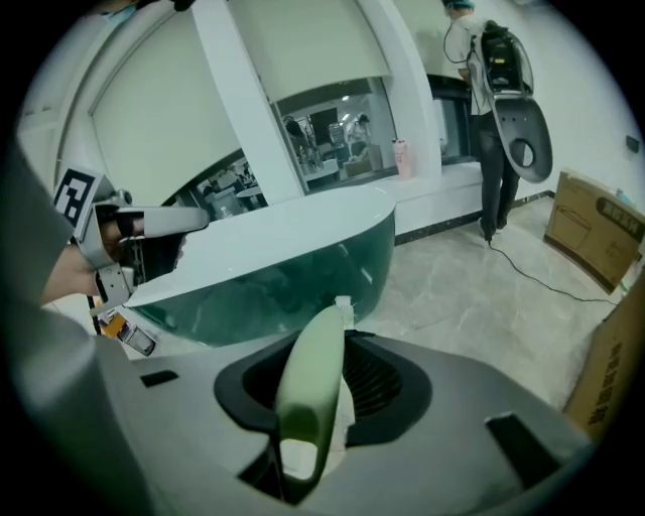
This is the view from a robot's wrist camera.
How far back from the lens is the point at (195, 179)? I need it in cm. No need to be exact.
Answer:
97 centimetres.
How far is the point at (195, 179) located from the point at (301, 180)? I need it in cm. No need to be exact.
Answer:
93 centimetres.
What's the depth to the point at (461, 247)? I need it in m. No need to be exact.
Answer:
0.82 metres.
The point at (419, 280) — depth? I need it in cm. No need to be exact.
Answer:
76 centimetres.
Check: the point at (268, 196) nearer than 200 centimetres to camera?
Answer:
Yes.
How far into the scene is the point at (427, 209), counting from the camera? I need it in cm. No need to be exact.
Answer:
89 centimetres.
